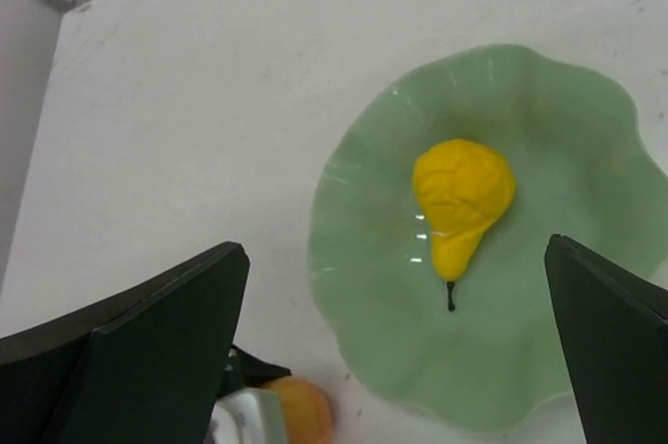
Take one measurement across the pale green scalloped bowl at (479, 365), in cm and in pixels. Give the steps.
Real size ~ 22.6 cm
Edge pixels: (366, 385), (596, 73)
Size in pixels = sqrt((596 - 366)**2 + (385 - 73)**2) = 388 px
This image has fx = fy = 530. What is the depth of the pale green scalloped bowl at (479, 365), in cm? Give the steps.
Distance = focal length * real size / size in pixels = 530 * 22.6 / 388 = 30.9 cm
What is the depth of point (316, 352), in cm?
40.8
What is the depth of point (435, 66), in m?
0.35
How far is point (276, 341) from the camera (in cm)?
42.9
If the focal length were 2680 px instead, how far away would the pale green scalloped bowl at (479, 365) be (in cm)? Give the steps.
Distance = focal length * real size / size in pixels = 2680 * 22.6 / 388 = 156.1 cm
